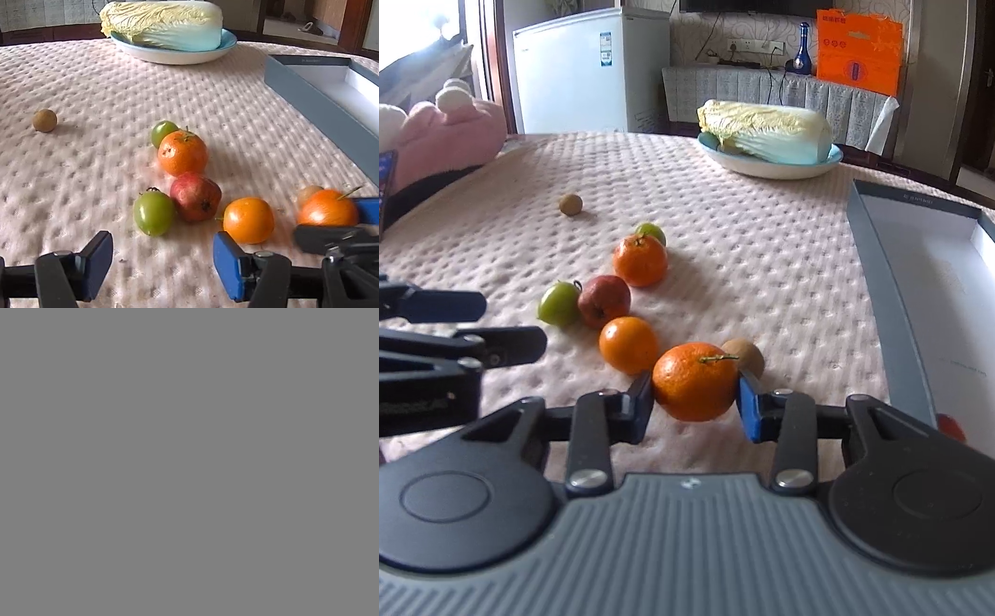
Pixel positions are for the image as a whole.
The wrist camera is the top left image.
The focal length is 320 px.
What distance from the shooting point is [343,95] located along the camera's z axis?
43.5cm

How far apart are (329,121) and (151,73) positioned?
23.9 centimetres

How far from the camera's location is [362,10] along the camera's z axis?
2.233 m

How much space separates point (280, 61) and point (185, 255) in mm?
326

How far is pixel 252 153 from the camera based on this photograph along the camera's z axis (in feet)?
0.978

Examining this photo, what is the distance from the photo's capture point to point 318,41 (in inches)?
103.70

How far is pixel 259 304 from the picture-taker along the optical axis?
0.235ft

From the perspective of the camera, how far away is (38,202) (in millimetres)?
222

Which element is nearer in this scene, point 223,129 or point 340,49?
point 223,129

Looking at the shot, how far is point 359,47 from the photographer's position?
243.7 cm

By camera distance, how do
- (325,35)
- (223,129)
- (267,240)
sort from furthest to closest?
(325,35) > (223,129) > (267,240)

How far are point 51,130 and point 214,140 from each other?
16.1 centimetres

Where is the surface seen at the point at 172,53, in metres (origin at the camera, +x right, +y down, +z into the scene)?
(-0.022, -0.137, 0.424)

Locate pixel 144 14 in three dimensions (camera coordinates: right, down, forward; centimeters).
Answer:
(-6.6, -21.4, 45.8)

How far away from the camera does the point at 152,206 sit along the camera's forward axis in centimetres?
20.0

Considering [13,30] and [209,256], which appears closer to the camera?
[209,256]

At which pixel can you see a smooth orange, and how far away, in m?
(248, 219), 0.199 m

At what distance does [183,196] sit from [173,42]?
0.332 m
